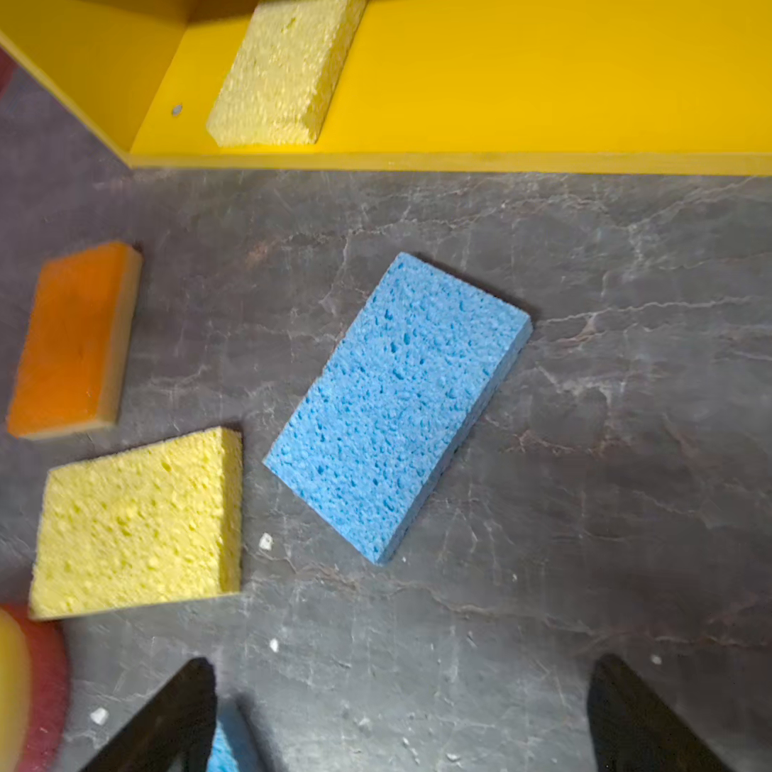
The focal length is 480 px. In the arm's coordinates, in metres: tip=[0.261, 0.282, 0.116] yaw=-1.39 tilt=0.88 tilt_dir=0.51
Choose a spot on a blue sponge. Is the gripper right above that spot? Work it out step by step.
Blue sponge: at (373, 433)
Going straight down, the gripper lands at: (494, 649)
Gap right in the image ≈ -0.046 m
Gap up in the image ≈ 0.083 m
Image right, in the arm's axes = (cos(yaw), sin(yaw)) = (cos(-1.39), sin(-1.39)) = (0.180, -0.984)
Image up, in the arm's axes = (-sin(yaw), cos(yaw)) = (0.984, 0.180)
Move = gap right × image right + gap up × image up = -0.046 × (0.180, -0.984) + 0.083 × (0.984, 0.180) = (0.073, 0.060) m
Goal = tip + move = (0.261, 0.282) + (0.073, 0.060) = (0.334, 0.342) m
Distance to move = √(0.073² + 0.060²) = 0.094 m
Lined up (within 0.02 m)? 0.094 ≥ 0.02, so no
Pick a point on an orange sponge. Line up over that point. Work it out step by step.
Orange sponge: at (70, 370)
Going straight down, the gripper lands at: (494, 649)
Gap right in the image ≈ -0.240 m
Gap up in the image ≈ 0.136 m
Image right, in the arm's axes = (cos(yaw), sin(yaw)) = (cos(-1.39), sin(-1.39)) = (0.180, -0.984)
Image up, in the arm's axes = (-sin(yaw), cos(yaw)) = (0.984, 0.180)
Move = gap right × image right + gap up × image up = -0.240 × (0.180, -0.984) + 0.136 × (0.984, 0.180) = (0.091, 0.261) m
Goal = tip + move = (0.261, 0.282) + (0.091, 0.261) = (0.352, 0.543) m
Distance to move = √(0.091² + 0.261²) = 0.276 m
Lined up before the move (within 0.02 m)? 0.276 ≥ 0.02, so no
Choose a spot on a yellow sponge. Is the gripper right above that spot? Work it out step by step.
Yellow sponge: at (137, 542)
Going straight down, the gripper lands at: (494, 649)
Gap right in the image ≈ -0.171 m
Gap up in the image ≈ 0.041 m
Image right, in the arm's axes = (cos(yaw), sin(yaw)) = (cos(-1.39), sin(-1.39)) = (0.180, -0.984)
Image up, in the arm's axes = (-sin(yaw), cos(yaw)) = (0.984, 0.180)
Move = gap right × image right + gap up × image up = -0.171 × (0.180, -0.984) + 0.041 × (0.984, 0.180) = (0.010, 0.176) m
Goal = tip + move = (0.261, 0.282) + (0.010, 0.176) = (0.271, 0.458) m
Distance to move = √(0.010² + 0.176²) = 0.176 m
Lined up (within 0.02 m)? 0.176 ≥ 0.02, so no
